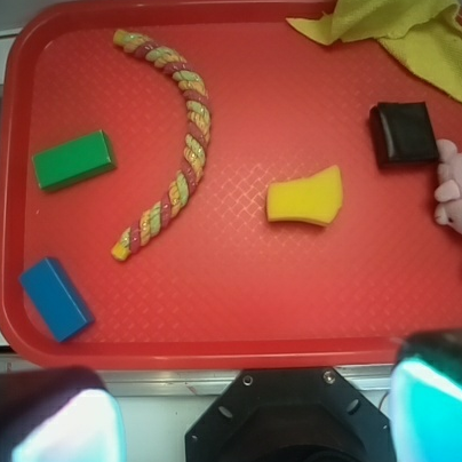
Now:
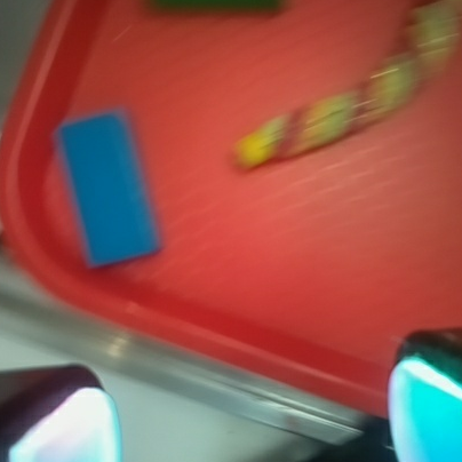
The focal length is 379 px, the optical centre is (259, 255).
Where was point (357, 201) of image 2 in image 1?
[189, 255]
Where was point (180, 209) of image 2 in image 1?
[96, 296]
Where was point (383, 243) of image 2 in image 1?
[212, 271]
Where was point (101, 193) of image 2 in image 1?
[51, 304]
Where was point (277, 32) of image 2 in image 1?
[115, 182]
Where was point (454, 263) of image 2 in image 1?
[256, 267]
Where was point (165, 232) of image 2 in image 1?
[92, 311]
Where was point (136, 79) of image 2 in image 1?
[51, 236]
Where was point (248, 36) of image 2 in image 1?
[100, 190]
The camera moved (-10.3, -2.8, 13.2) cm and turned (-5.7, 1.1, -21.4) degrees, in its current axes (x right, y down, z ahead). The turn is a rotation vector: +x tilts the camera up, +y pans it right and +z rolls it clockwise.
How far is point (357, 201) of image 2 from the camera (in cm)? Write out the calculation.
In image 1: (189, 255)
Lens distortion: small
Without the rotation = (189, 255) rotated by (5.7, -1.1, 21.4) degrees = (193, 191)
Parallax in x = 193 - 357 = -164 px
Pixels from centre = 193 - 259 = -66 px
Depth = (focal length * move right - pixels from centre * move ahead) / parallax = (379 * (-10.3) - (-66) * 13.2) / (-164) = (-3903.7 - (-871.2)) / (-164) = -3032.5 / (-164) = 18.5 cm
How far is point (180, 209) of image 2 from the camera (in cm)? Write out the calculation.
In image 1: (96, 296)
Lens distortion: small
Without the rotation = (96, 296) rotated by (5.7, -1.1, 21.4) degrees = (90, 195)
Parallax in x = 90 - 180 = -90 px
Pixels from centre = 90 - 259 = -169 px
Depth = (focal length * move right - pixels from centre * move ahead) / parallax = (379 * (-10.3) - (-169) * 13.2) / (-90) = (-3903.7 - (-2230.8)) / (-90) = -1672.9 / (-90) = 18.6 cm
